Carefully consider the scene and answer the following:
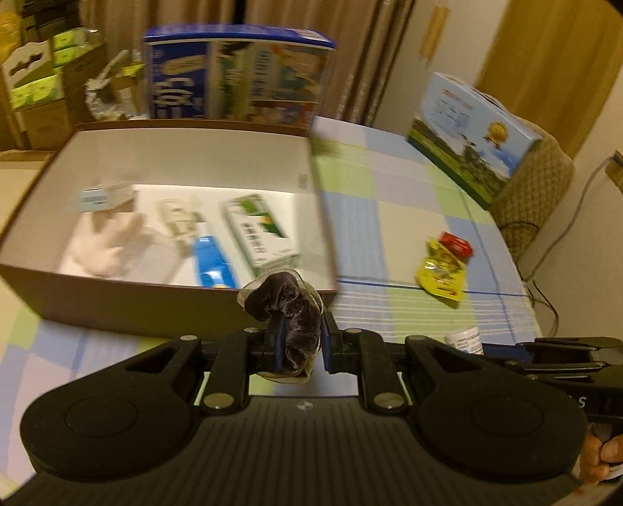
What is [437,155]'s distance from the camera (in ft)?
2.016

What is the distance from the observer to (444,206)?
528 millimetres

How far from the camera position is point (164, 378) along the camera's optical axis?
67mm

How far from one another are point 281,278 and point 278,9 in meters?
1.496

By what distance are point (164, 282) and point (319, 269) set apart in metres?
0.186

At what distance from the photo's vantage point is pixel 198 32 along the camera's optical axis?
0.287m

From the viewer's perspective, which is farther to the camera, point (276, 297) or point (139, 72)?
point (139, 72)

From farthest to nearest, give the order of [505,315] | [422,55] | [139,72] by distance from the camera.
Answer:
[422,55] → [139,72] → [505,315]

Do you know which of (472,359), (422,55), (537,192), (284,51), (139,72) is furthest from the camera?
(422,55)

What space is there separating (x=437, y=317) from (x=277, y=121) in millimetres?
386

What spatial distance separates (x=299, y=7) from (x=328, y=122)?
0.953 metres

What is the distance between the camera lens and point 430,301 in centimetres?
37.5

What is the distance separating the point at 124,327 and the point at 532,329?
1.954ft

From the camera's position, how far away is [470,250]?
1.407ft

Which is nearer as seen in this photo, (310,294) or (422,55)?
(310,294)

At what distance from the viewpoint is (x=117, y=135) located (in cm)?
32.0

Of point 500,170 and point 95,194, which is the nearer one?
point 95,194

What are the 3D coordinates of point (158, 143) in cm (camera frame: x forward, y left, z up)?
(34.6, 20.4, 14.1)

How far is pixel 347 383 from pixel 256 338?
223 mm

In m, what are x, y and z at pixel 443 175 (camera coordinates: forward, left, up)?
(0.609, -0.321, 0.165)

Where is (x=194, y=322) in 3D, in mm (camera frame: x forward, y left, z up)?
(238, 99, -68)

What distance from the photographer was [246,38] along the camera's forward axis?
0.313m

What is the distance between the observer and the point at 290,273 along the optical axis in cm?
15.0
